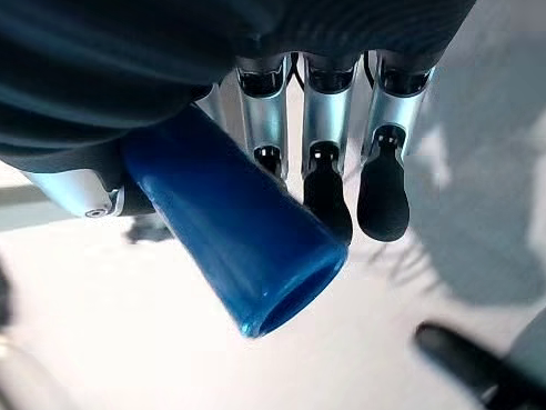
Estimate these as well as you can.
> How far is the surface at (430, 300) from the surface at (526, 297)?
Around 13.1cm.
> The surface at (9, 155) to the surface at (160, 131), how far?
Around 3.2cm.
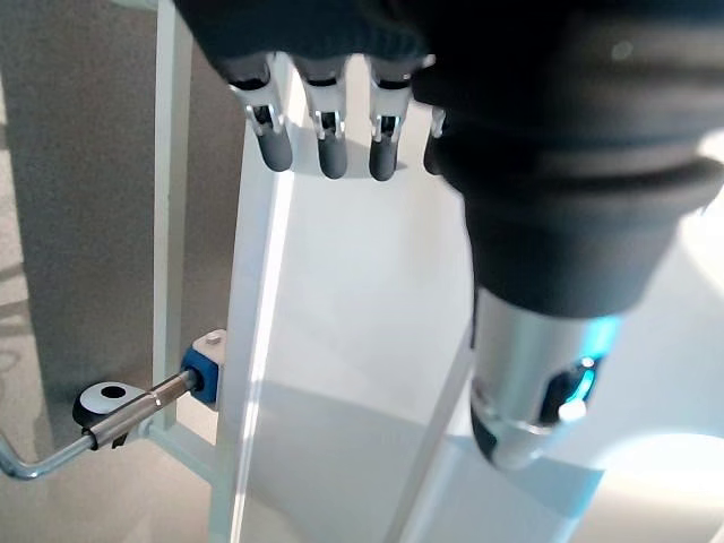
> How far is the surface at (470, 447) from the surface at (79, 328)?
Around 68.4cm.
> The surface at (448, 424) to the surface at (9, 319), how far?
Around 65.6cm.
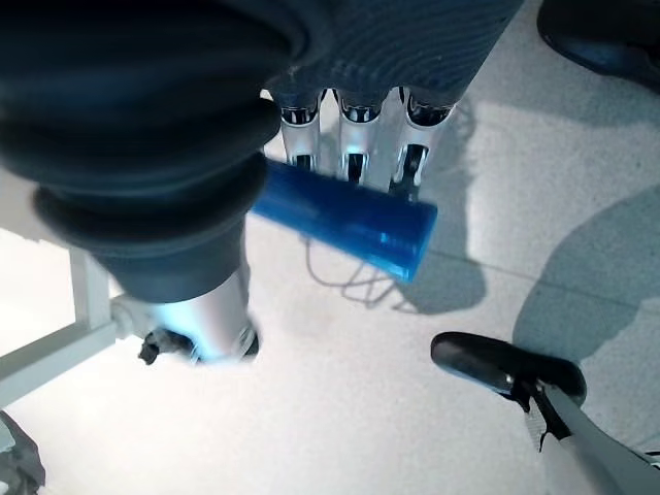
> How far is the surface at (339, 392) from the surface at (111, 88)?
Around 68.7cm.
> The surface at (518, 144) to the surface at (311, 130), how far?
Around 44.9cm.
